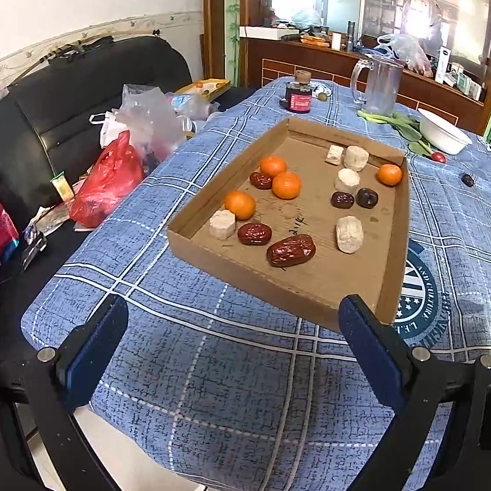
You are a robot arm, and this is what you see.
Question: If you cut the picture in two and binned the half without the red plastic bag seen at x=107, y=183, which half, left or right, did you bin?
Answer: right

Question: Does hugging the right side of the frame give less or more clearance from the shallow cardboard tray seen at x=323, y=301 than hugging the left side?
Answer: less

